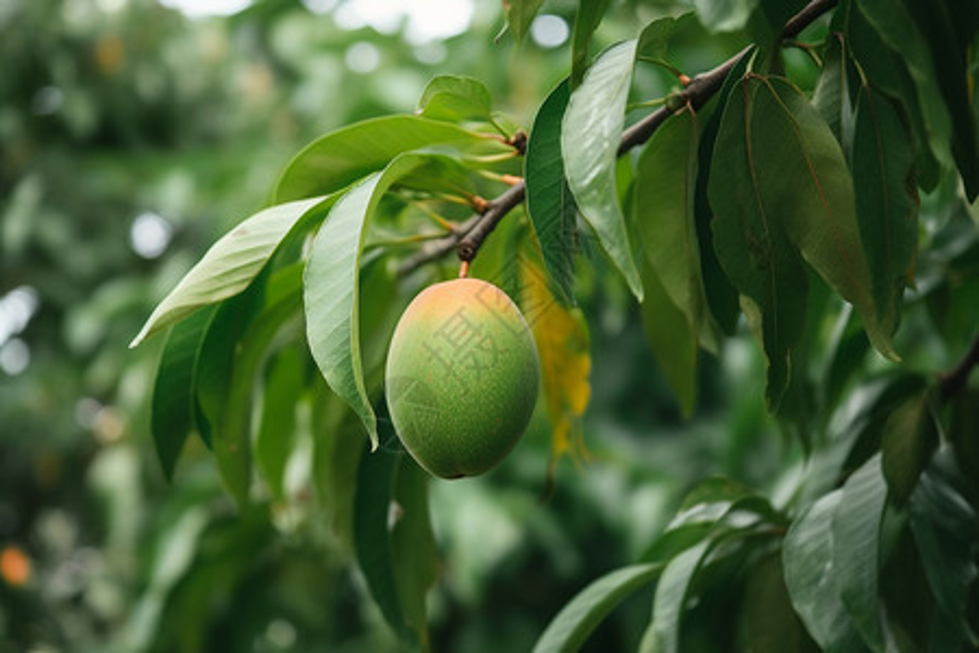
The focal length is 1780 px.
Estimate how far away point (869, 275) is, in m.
0.888
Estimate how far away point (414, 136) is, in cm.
98.1
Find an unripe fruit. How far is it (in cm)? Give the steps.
Location: (462, 377)
Endpoints: (455, 477), (466, 279)
Apparent span = √((466 − 455)² + (477 − 279)²) = 198 px
Real span ≈ 9.8 cm
Distance = focal length × real span / apparent span = 1780 × 9.8 / 198 = 88.1 cm
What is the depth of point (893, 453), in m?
1.035
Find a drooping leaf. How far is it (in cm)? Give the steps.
Location: (756, 240)
Endpoints: (734, 88), (777, 405)
Apparent span = √((777 − 734)² + (405 − 88)²) = 320 px
Real span ≈ 16.3 cm
Distance = focal length × real span / apparent span = 1780 × 16.3 / 320 = 90.7 cm
